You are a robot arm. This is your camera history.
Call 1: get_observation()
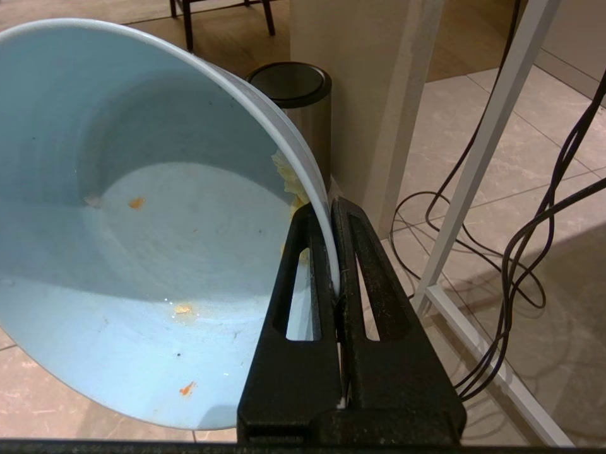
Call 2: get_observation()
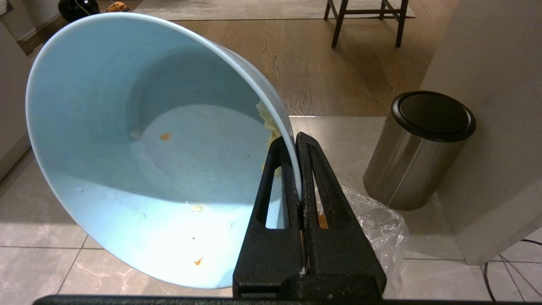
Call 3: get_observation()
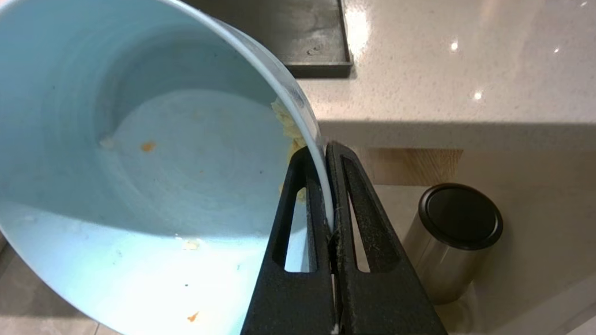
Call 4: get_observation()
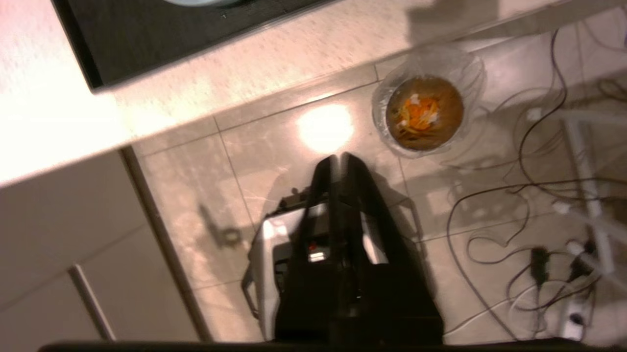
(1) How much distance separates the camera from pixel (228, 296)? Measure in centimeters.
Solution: 135.5 cm
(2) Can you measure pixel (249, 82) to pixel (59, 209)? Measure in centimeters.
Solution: 88.5 cm
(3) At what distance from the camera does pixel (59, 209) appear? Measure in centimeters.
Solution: 87.1 cm
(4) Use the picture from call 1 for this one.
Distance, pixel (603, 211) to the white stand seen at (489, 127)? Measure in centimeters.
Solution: 83.8 cm
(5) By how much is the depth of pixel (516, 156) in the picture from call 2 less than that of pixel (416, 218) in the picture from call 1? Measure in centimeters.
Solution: 46.2 cm
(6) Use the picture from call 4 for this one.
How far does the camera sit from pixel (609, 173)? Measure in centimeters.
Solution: 102.3 cm
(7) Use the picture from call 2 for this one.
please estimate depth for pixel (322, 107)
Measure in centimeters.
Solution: 122.4 cm
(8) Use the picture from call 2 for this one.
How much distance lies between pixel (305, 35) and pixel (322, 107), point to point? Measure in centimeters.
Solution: 72.9 cm
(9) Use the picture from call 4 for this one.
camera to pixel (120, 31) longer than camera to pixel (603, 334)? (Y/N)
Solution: N
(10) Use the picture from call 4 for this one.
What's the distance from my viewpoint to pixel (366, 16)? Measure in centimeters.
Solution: 27.0 cm
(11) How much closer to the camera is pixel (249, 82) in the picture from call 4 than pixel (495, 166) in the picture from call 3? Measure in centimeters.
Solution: 70.9 cm
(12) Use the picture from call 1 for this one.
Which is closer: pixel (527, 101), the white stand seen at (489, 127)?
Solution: the white stand seen at (489, 127)
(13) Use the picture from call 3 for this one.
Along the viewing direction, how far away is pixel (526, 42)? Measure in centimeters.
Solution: 47.2 cm
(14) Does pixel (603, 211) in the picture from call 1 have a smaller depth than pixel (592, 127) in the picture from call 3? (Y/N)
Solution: N
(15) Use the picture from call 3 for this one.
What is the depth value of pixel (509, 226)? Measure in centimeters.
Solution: 92.9 cm
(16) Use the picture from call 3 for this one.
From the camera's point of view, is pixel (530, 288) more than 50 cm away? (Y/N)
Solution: Y
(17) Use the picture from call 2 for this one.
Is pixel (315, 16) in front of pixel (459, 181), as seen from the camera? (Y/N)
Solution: N
